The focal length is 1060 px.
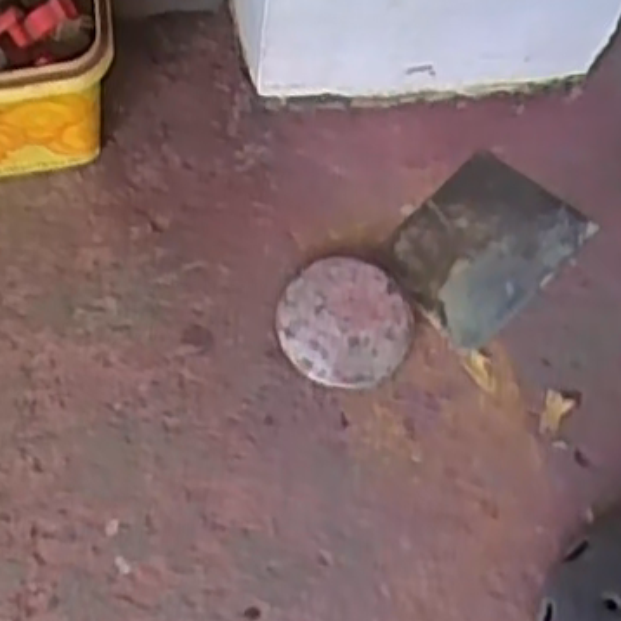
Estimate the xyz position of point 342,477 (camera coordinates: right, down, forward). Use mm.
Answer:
(17, 93, 606)

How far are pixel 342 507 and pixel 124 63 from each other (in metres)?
0.320

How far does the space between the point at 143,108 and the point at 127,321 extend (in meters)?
0.150

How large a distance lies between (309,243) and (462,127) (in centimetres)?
13.0

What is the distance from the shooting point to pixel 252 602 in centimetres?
57.7

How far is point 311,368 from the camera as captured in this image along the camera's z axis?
61.2 cm

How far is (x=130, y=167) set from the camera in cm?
66.5

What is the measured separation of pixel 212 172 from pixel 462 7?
18.1 centimetres

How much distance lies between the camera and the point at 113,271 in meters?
0.633

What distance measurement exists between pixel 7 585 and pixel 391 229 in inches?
11.97

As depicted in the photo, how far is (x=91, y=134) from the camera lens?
0.627 metres

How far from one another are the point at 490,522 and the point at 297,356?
0.138 metres

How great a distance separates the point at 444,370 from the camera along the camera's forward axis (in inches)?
24.91

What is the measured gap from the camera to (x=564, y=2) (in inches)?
24.49

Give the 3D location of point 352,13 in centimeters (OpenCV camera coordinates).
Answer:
(2.4, -16.7, 59.2)

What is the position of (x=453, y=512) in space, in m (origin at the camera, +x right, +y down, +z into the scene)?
(0.078, 0.110, 0.606)

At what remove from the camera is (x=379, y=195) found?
669 millimetres

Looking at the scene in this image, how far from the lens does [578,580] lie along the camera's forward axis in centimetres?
56.3
